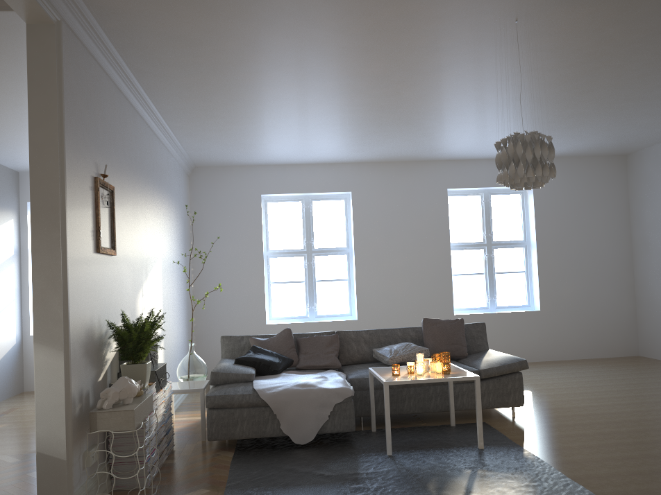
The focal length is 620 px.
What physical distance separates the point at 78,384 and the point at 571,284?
6.93m

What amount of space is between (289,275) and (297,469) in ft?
14.9

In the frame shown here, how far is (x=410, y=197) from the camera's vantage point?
8309 mm

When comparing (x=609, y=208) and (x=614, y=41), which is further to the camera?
(x=609, y=208)

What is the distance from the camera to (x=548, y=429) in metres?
4.70

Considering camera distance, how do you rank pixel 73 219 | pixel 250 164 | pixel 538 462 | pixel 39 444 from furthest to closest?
pixel 250 164
pixel 538 462
pixel 73 219
pixel 39 444

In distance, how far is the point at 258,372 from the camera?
202 inches

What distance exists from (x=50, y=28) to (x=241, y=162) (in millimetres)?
4694

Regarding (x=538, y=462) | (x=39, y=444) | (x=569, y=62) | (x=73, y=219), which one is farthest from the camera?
(x=569, y=62)

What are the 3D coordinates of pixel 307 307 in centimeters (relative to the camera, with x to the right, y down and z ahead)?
(-31, 81, 830)

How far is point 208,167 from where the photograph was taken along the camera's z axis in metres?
8.10

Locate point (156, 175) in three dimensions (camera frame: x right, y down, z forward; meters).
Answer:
(-1.64, -0.68, 5.82)

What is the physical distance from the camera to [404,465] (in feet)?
12.9

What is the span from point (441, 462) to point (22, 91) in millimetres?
4129

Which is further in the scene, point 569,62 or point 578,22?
point 569,62

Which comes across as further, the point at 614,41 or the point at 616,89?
the point at 616,89

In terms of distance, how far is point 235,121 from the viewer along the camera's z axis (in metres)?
5.93

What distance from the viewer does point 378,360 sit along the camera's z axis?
5631 mm

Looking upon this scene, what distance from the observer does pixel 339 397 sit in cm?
452

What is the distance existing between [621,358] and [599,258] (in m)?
1.38

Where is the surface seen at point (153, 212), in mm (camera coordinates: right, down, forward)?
(-1609, -319, 5609)

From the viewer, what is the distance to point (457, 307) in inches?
336

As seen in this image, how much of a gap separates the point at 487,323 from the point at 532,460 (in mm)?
4471
